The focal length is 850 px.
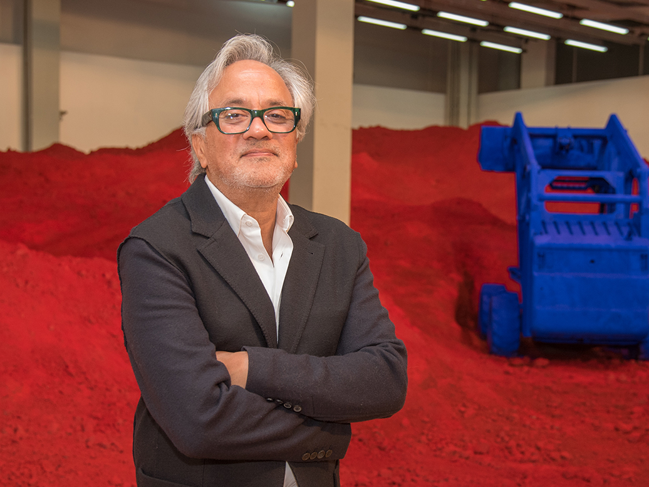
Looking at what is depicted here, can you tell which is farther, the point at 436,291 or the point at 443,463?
the point at 436,291

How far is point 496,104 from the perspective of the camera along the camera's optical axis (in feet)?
72.9

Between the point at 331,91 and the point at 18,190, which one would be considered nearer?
the point at 331,91

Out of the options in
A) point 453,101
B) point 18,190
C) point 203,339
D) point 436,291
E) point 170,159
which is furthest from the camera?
point 453,101

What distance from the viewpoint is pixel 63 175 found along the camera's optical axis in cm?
1346

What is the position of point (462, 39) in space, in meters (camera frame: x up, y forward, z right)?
(4.89, 20.51, 3.32)

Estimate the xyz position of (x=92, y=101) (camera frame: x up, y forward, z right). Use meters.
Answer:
(2.74, 16.90, -4.49)

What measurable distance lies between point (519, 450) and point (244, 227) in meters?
4.65

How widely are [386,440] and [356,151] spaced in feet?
40.2

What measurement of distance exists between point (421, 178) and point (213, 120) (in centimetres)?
1541

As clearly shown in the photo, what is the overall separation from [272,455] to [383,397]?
283 mm

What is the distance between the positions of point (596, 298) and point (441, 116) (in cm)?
1505

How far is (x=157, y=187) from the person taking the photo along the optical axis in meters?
12.7

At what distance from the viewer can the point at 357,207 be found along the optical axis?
11.7m

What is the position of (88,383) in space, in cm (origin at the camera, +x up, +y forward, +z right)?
(-93, 570, -156)

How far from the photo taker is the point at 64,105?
651 inches

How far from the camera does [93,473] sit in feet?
16.0

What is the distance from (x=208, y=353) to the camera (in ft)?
5.63

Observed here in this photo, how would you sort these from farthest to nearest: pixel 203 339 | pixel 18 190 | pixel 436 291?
pixel 18 190
pixel 436 291
pixel 203 339

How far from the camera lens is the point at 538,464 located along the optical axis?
18.9 feet

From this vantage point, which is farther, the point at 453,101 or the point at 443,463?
the point at 453,101

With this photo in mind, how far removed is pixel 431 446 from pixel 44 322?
2.88 m

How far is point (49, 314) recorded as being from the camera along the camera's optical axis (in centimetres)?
622
